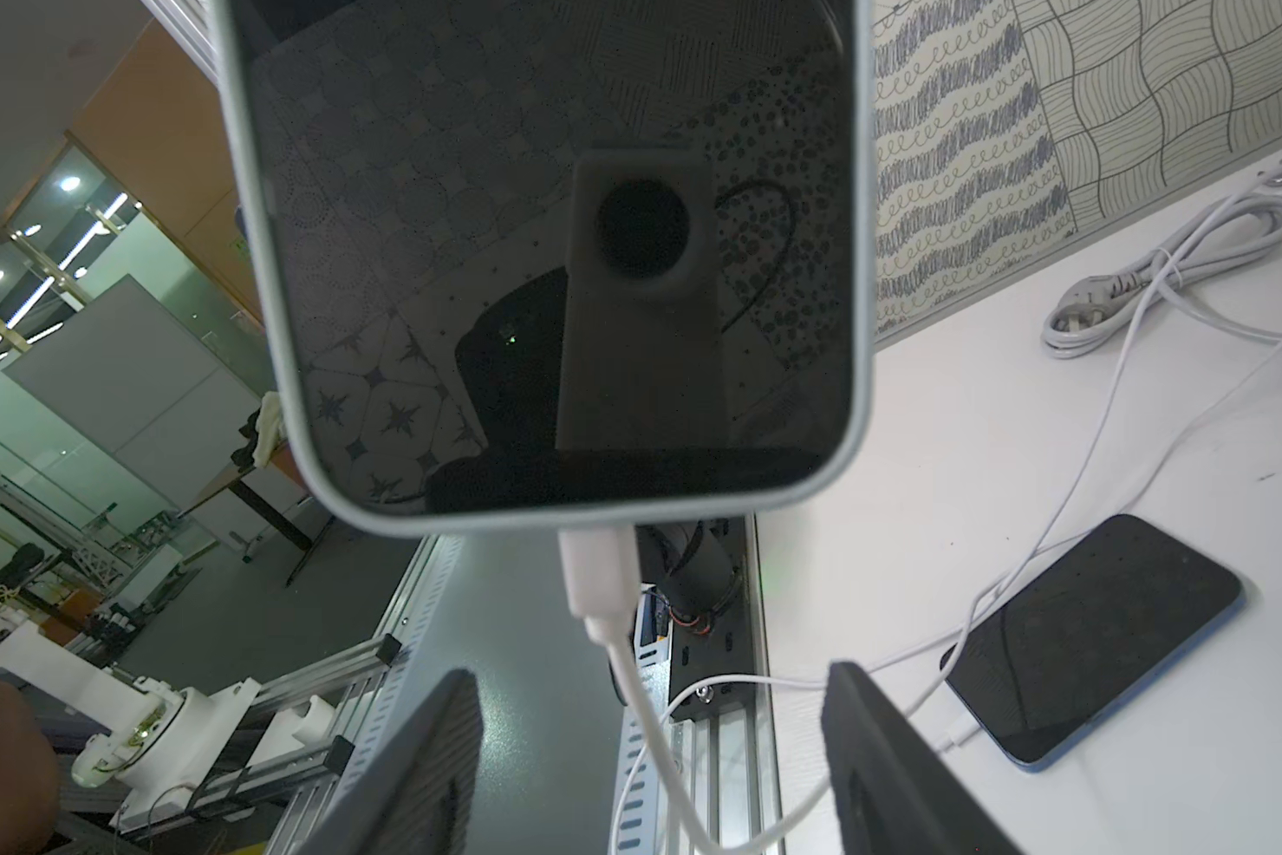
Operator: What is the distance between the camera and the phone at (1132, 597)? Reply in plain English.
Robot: Along the camera's viewing axis, the phone at (1132, 597) is 32.2 cm out.
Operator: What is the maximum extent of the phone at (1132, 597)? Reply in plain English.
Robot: The length of the phone at (1132, 597) is about 14.7 cm.
